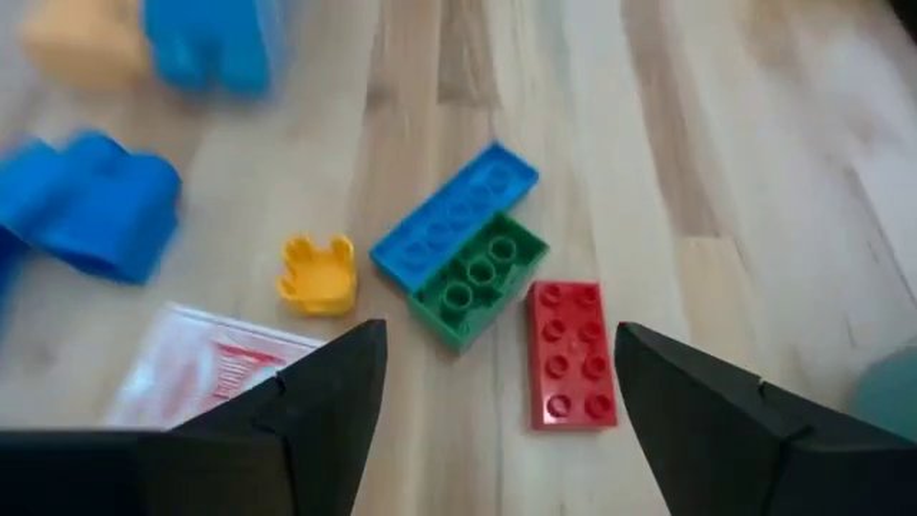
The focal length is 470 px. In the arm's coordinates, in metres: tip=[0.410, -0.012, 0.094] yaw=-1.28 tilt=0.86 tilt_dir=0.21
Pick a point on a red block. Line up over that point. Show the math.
Red block: pixel (572, 353)
Spot straight below the gripper: (460, 420)
Gap right in the picture: about 0.046 m
Gap up in the picture: about 0.026 m
Picture right, in the arm's axes = (cos(yaw), sin(yaw)) = (cos(-1.28), sin(-1.28)) = (0.287, -0.958)
Picture up, in the arm's axes = (-sin(yaw), cos(yaw)) = (0.958, 0.287)
Move = gap right * picture right + gap up * picture up = 0.046 * (0.287, -0.958) + 0.026 * (0.958, 0.287) = (0.038, -0.037) m
Goal = tip + move = (0.410, -0.012) + (0.038, -0.037) = (0.448, -0.049) m
Length of the move = sqrt(0.038^2 + (-0.037)^2) = 0.053 m
Lined up to begin with (within 0.02 m)? 0.053 >= 0.02, so no
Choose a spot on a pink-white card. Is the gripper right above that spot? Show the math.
Pink-white card: pixel (201, 376)
Spot straight below the gripper: (460, 420)
Gap right in the picture: about -0.105 m
Gap up in the picture: about 0.012 m
Picture right, in the arm's axes = (cos(yaw), sin(yaw)) = (cos(-1.28), sin(-1.28)) = (0.287, -0.958)
Picture up, in the arm's axes = (-sin(yaw), cos(yaw)) = (0.958, 0.287)
Move = gap right * picture right + gap up * picture up = -0.105 * (0.287, -0.958) + 0.012 * (0.958, 0.287) = (-0.019, 0.104) m
Goal = tip + move = (0.410, -0.012) + (-0.019, 0.104) = (0.391, 0.092) m
Length of the move = sqrt((-0.019)^2 + 0.104^2) = 0.106 m
Lined up (within 0.02 m)? 0.106 >= 0.02, so no
